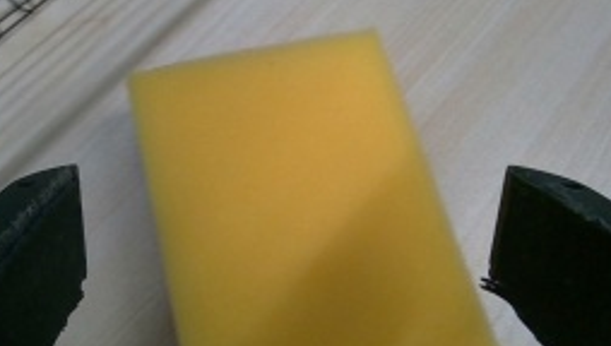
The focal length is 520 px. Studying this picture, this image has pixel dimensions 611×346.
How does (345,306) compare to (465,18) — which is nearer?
(345,306)

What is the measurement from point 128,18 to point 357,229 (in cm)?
10.2

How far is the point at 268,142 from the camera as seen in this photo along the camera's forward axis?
0.426 ft

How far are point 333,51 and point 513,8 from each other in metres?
0.089

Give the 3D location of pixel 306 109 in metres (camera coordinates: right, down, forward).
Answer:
(0.000, -0.016, 0.134)

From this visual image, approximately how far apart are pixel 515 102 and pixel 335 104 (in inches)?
3.06

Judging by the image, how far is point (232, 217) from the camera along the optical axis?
12.3 centimetres

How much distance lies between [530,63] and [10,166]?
6.80 inches

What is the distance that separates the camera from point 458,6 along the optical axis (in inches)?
7.47

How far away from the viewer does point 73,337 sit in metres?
0.134

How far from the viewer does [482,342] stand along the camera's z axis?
0.408 feet

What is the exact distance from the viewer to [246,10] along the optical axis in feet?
0.567

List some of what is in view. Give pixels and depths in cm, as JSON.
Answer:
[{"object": "sponge", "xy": [321, 241], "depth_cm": 12.5}]

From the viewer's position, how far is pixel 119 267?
14.2 cm

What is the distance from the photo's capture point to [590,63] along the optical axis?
7.60 inches

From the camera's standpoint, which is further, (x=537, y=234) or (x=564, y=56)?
(x=564, y=56)

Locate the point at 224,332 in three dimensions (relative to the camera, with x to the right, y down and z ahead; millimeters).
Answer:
(-18, 35, 115)

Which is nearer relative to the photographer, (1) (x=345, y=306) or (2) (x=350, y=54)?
(1) (x=345, y=306)
